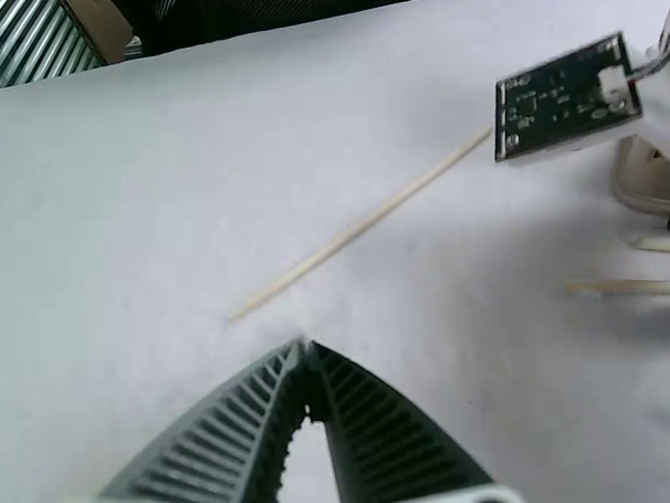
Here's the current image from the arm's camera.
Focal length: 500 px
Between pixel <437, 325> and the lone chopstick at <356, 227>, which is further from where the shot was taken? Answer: the lone chopstick at <356, 227>
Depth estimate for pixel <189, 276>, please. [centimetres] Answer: around 27.8cm
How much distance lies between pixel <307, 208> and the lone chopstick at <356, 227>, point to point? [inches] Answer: around 1.3in
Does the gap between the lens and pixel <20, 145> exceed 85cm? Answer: no
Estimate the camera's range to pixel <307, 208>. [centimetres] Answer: around 29.3cm
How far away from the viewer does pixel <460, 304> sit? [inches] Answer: around 9.3in
